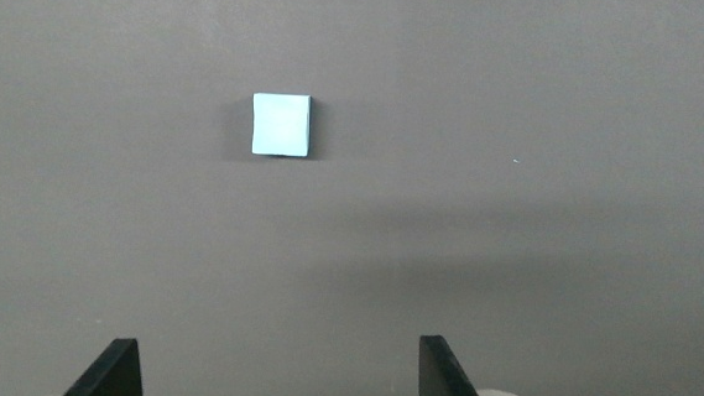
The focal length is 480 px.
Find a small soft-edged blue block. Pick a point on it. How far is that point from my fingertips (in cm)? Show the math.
Where the fingertips would meet: at (281, 368), depth ≈ 16.4 cm
Small soft-edged blue block: at (281, 116), depth ≈ 50.8 cm
Ahead = object depth − fingertip depth = 50.8 − 16.4 = 34.4 cm
Right of the fingertips ≈ -2.2 cm
Down from the fingertips ≈ -13.7 cm
Straight-line distance = √(ahead² + right² + down²) = √(34.4² + (-2.2)² + (-13.7)²) = 37.1 cm
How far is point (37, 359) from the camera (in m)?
0.628
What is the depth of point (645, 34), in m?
0.526
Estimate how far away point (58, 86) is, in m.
0.557
